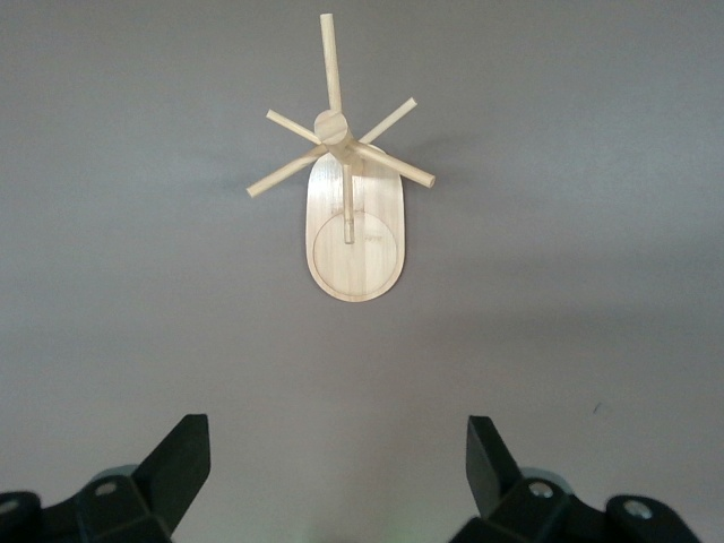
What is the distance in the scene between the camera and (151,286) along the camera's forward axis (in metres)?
0.639

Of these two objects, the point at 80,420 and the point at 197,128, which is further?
the point at 80,420

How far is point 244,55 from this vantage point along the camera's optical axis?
1.935 feet

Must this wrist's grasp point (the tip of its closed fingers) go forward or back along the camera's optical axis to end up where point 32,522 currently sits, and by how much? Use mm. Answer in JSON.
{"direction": "back", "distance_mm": 68}

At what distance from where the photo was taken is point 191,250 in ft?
2.067

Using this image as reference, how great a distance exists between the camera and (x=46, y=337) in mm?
655

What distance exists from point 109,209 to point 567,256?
655mm

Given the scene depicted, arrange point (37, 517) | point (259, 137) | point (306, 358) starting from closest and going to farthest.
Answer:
1. point (37, 517)
2. point (259, 137)
3. point (306, 358)

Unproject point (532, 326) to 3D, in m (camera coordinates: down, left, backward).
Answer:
(0.072, -0.240, -0.630)

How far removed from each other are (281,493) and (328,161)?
50.9 centimetres

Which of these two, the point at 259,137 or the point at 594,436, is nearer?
the point at 259,137

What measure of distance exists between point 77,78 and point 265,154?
0.279 metres

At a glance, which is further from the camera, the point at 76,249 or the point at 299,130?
the point at 76,249

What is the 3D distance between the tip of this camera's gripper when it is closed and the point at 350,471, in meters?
0.558

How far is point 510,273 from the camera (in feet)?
2.034

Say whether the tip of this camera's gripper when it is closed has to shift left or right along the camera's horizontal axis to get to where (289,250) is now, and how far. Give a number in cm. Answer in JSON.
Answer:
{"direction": "left", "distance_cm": 9.9}

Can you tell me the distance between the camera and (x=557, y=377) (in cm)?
63.9

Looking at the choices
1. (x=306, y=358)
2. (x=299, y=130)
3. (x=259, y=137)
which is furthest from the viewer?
(x=306, y=358)

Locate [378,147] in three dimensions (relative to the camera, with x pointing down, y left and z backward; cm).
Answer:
(-17.7, -1.8, -60.1)

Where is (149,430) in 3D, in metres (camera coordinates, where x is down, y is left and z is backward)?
(0.238, 0.333, -0.672)

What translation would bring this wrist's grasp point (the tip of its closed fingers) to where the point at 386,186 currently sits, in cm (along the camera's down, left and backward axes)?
(-18.5, -3.9, -43.3)

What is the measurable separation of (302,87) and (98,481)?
0.577 meters

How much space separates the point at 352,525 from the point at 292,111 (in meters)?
0.627

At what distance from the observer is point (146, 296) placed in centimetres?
64.2

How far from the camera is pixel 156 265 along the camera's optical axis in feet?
2.082

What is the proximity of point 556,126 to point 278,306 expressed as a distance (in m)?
0.458

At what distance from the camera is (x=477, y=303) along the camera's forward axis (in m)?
0.628
